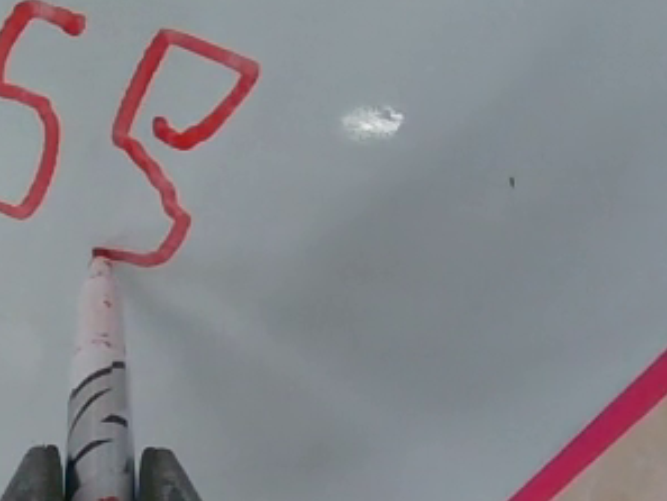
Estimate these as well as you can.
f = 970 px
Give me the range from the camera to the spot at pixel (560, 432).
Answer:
It's about 19.8 centimeters away.
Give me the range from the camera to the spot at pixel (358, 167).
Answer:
It's about 16.6 centimeters away.
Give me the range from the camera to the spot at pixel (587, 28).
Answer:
It's about 14.9 centimeters away.
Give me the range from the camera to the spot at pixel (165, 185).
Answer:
It's about 17.2 centimeters away.
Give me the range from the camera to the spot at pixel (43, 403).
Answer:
It's about 21.4 centimeters away.
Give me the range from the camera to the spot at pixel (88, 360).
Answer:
It's about 15.2 centimeters away.
